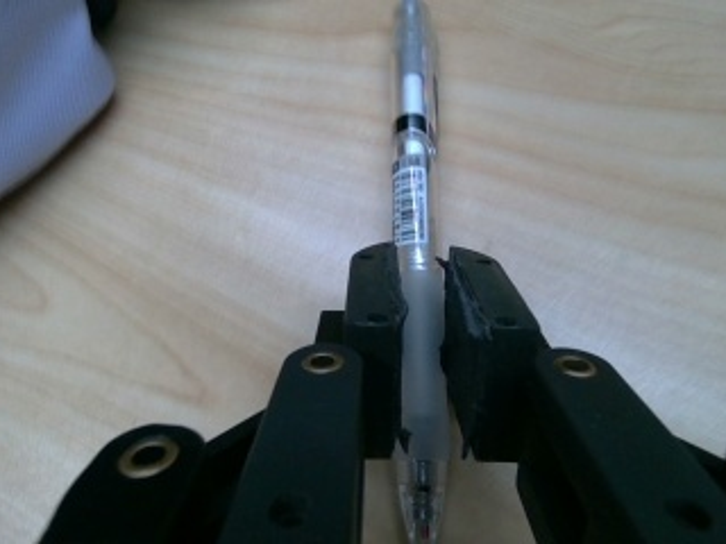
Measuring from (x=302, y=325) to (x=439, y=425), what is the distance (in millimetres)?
43

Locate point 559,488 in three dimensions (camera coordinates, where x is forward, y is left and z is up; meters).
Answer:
(0.065, -0.026, -0.029)

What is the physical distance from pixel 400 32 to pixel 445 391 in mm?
108

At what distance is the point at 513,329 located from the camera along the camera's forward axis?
0.237 ft

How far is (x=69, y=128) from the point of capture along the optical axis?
0.14 meters

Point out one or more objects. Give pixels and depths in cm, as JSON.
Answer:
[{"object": "slim pen", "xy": [414, 214], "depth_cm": 10.2}]

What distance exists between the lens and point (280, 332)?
117mm

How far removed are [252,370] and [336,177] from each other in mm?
56

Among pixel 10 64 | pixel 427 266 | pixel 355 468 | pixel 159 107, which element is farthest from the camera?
pixel 159 107

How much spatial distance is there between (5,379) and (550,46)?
17.4 cm

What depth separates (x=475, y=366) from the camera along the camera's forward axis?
0.248 ft

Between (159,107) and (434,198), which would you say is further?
(159,107)

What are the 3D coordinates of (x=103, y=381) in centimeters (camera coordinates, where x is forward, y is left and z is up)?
(11.4, 5.9, -2.5)

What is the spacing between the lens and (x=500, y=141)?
5.39 inches

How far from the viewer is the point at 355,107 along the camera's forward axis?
0.14m

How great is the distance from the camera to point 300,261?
0.12m

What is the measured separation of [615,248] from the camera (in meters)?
0.12
